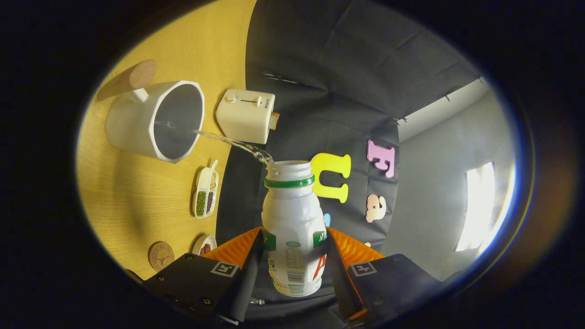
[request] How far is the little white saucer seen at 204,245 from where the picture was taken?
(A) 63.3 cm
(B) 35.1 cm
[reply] B
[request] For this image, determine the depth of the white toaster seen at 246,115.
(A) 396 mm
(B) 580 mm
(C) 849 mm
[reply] A
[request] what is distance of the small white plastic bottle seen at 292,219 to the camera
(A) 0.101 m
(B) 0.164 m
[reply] A
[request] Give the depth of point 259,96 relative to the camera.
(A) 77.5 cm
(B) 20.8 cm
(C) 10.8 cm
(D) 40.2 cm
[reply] D
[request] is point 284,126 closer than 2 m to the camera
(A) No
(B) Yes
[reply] B
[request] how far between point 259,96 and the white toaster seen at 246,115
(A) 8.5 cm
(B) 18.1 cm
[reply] A
